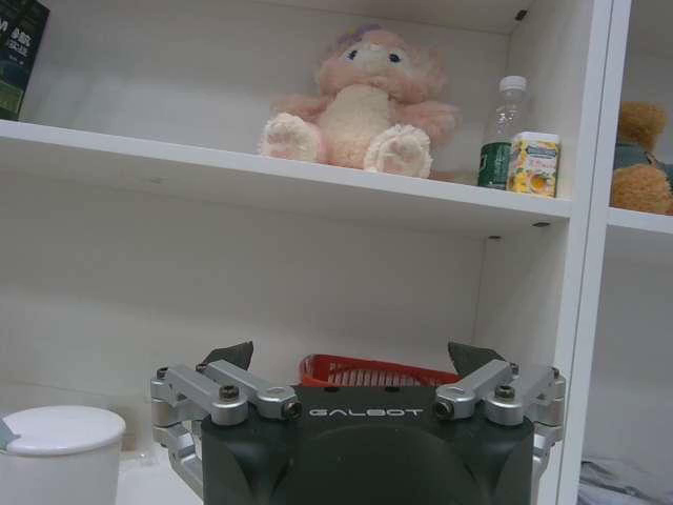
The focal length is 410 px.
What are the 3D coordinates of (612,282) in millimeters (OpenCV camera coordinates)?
(449, 42, 652)

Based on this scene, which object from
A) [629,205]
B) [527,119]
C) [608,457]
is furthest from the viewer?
[608,457]

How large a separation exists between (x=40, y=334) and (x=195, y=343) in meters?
0.249

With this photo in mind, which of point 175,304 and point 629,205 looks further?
point 175,304

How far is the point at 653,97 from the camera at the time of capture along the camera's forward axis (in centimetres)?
66.9

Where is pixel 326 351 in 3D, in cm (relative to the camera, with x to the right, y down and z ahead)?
(-0.8, 14.9, 64.4)

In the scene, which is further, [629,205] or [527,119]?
[527,119]

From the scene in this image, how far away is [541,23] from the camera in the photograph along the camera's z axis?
56.1 centimetres

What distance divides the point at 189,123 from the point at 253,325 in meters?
0.343

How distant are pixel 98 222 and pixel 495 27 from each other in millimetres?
715

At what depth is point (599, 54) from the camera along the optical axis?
0.429 metres

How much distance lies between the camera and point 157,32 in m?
0.676

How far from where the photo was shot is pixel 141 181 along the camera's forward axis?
561 millimetres

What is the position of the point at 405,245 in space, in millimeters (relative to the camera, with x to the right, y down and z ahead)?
(117, -17, 652)

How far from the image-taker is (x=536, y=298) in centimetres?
46.5

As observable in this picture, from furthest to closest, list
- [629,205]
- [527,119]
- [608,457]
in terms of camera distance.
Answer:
[608,457], [527,119], [629,205]

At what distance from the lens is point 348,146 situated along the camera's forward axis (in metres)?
0.515

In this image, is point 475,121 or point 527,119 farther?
point 475,121

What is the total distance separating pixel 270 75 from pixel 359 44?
0.172 meters

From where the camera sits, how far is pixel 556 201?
42.0 cm

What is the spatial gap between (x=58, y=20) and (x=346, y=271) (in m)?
0.633

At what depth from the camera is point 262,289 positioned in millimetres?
651

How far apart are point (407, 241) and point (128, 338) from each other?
1.531 ft
